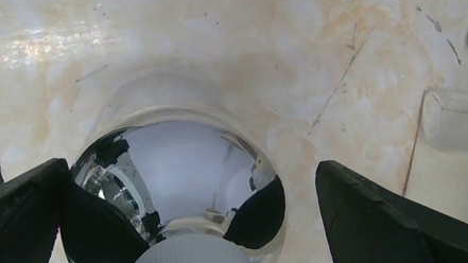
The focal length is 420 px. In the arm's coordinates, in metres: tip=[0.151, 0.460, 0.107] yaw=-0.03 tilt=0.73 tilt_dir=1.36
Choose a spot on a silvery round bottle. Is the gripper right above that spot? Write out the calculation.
Silvery round bottle: pixel (173, 174)
Spot straight below the gripper: (193, 164)
Offset right in the picture: about -0.010 m
Offset up in the picture: about 0.006 m (measured parallel to the ground, though from here the point appears below the landing spot)
Picture right, in the arm's axes = (cos(yaw), sin(yaw)) = (cos(-0.03), sin(-0.03)) = (1.000, -0.030)
Picture up, in the arm's axes = (-sin(yaw), cos(yaw)) = (0.030, 1.000)
Move = offset right * picture right + offset up * picture up = -0.010 * (1.000, -0.030) + 0.006 * (0.030, 1.000) = (-0.010, 0.006) m
Goal = tip + move = (0.151, 0.460) + (-0.010, 0.006) = (0.141, 0.466) m
Length of the move = sqrt((-0.010)^2 + 0.006^2) = 0.012 m
Lined up (within 0.02 m)? 0.012 < 0.02, so yes
